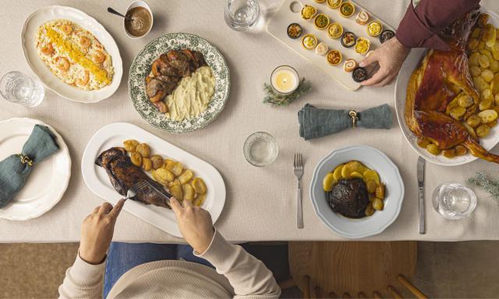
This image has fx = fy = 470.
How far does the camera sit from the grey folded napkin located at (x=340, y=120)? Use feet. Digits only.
4.1
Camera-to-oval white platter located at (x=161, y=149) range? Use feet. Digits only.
4.2
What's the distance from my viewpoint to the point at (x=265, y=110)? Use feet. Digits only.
4.2
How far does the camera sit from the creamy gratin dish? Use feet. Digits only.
4.2
